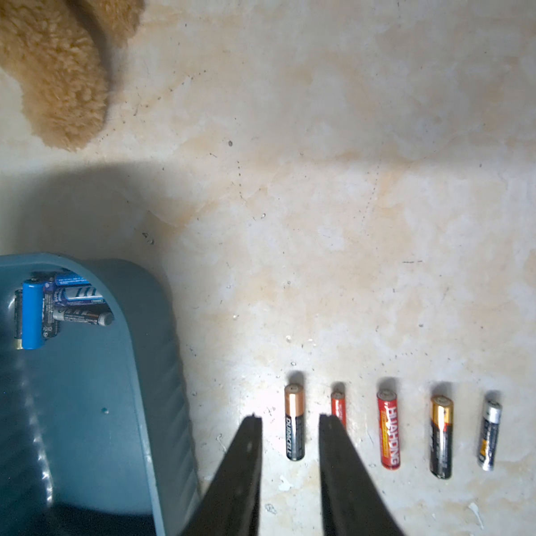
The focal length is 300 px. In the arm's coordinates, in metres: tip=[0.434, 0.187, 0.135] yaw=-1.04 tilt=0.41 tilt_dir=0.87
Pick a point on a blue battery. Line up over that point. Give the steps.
Blue battery: pixel (34, 287)
Going straight down, the gripper lands at: (306, 326)
Gap right in the picture ~ -0.198 m
Gap up in the picture ~ 0.022 m
Picture right, in the arm's axes = (cos(yaw), sin(yaw)) = (cos(-1.04), sin(-1.04)) = (0.506, -0.862)
Picture up, in the arm's axes = (-sin(yaw), cos(yaw)) = (0.862, 0.506)
Move = gap right * picture right + gap up * picture up = -0.198 * (0.506, -0.862) + 0.022 * (0.862, 0.506) = (-0.081, 0.182) m
Target = tip + move = (0.434, 0.187) + (-0.081, 0.182) = (0.353, 0.369) m
Length of the move = sqrt((-0.081)**2 + 0.182**2) = 0.199 m
Lined up already (within 0.02 m)? 0.199 >= 0.02, so no
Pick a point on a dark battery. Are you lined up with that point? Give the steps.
Dark battery: pixel (442, 404)
Going straight down, the gripper lands at: (306, 326)
Gap right in the picture ~ 0.090 m
Gap up in the picture ~ -0.044 m
Picture right, in the arm's axes = (cos(yaw), sin(yaw)) = (cos(-1.04), sin(-1.04)) = (0.506, -0.862)
Picture up, in the arm's axes = (-sin(yaw), cos(yaw)) = (0.862, 0.506)
Move = gap right * picture right + gap up * picture up = 0.090 * (0.506, -0.862) + (-0.044) * (0.862, 0.506) = (0.008, -0.100) m
Target = tip + move = (0.434, 0.187) + (0.008, -0.100) = (0.442, 0.087) m
Length of the move = sqrt(0.008**2 + (-0.100)**2) = 0.100 m
Lined up (within 0.02 m)? 0.100 >= 0.02, so no
